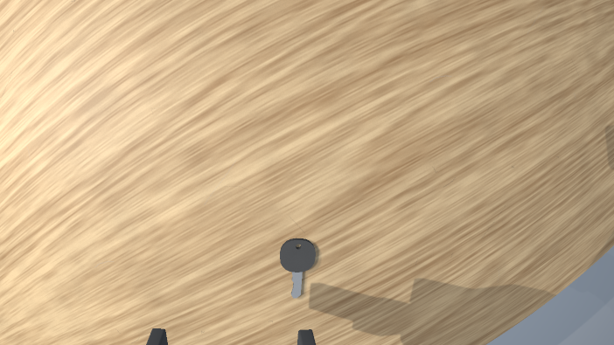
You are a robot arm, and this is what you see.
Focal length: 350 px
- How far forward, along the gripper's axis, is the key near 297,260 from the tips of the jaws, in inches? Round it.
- 4 inches
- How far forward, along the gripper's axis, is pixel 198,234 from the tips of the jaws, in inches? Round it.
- 4 inches
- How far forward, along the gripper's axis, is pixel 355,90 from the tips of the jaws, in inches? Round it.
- 4 inches
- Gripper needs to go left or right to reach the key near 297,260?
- right
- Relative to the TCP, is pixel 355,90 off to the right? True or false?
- true
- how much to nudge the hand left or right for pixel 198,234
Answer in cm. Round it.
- left 3 centimetres
